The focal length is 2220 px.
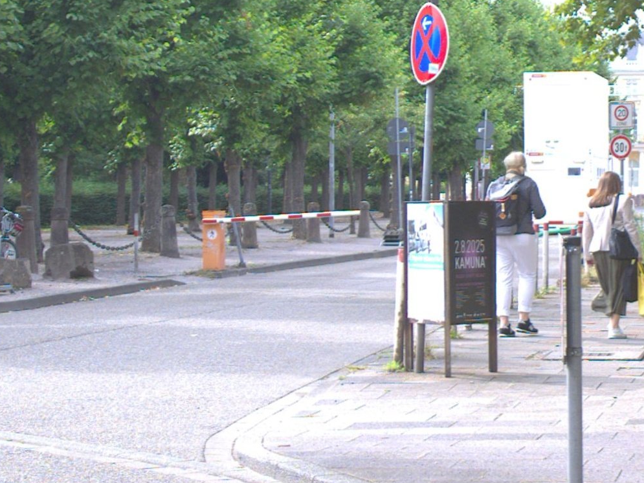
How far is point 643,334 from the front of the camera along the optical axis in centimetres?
2028

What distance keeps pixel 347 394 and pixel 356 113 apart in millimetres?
51983

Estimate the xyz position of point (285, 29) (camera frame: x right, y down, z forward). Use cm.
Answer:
(-76, -435, 4573)

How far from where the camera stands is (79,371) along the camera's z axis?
57.8 ft

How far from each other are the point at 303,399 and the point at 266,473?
4.31 meters

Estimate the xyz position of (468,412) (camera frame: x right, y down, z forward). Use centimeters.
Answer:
(92, 106, 1392)

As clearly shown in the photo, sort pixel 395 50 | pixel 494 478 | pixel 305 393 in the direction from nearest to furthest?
pixel 494 478, pixel 305 393, pixel 395 50

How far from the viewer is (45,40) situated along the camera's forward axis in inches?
1507

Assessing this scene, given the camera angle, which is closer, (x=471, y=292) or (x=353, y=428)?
(x=353, y=428)

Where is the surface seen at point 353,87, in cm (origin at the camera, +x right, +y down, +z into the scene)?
(82, -400, 5811)

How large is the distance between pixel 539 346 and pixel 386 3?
177 feet

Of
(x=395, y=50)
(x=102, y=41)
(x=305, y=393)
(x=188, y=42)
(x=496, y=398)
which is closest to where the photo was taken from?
(x=496, y=398)

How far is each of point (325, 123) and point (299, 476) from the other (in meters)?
49.8

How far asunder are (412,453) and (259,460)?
32.1 inches

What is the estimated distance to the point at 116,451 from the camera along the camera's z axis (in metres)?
12.2

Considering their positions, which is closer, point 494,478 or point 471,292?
point 494,478

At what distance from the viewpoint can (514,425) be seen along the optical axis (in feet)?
42.9

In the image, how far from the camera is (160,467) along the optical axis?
37.5 feet

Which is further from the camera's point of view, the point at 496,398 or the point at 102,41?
the point at 102,41

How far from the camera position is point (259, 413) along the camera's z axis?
1424cm

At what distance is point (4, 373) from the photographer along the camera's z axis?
57.7 ft

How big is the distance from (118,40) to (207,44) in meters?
6.82

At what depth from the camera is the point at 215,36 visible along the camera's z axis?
4814 centimetres
